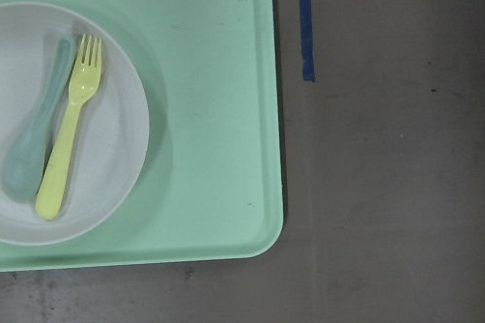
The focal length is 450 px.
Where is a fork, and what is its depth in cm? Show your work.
Pixel: (83, 86)
Edge pixels: (46, 218), (97, 37)
Apparent size = sqrt((97 - 46)^2 + (218 - 37)^2) = 188 px
Physical size: about 15.7 cm
Depth = focal length * physical size / apparent size = 450 * 15.7 / 188 = 37.6 cm
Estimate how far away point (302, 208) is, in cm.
38.6
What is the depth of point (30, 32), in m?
0.367
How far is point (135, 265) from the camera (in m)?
0.389
